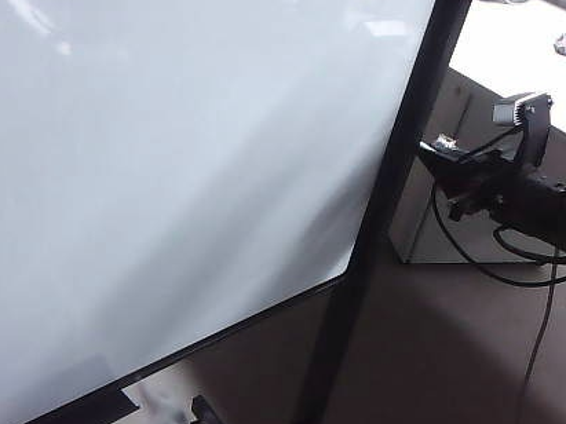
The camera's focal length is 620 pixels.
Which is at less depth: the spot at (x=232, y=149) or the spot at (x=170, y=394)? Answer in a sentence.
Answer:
Looking at the spot at (x=232, y=149) and the spot at (x=170, y=394), what sits nearer the lens is the spot at (x=232, y=149).
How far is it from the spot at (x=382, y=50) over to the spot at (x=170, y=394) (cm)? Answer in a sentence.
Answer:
The estimated distance from the spot at (x=170, y=394) to the spot at (x=382, y=50) is 109.8 cm.
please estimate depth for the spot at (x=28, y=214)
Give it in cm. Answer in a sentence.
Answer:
Measured from the camera, the spot at (x=28, y=214) is 42.7 cm away.
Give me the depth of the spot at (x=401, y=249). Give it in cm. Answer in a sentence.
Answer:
Seen from the camera, the spot at (x=401, y=249) lies at a depth of 194.2 cm.
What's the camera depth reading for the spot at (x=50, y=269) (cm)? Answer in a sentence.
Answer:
Looking through the camera, the spot at (x=50, y=269) is about 46.9 cm away.
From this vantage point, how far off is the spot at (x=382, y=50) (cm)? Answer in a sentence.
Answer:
Looking through the camera, the spot at (x=382, y=50) is about 57.4 cm away.
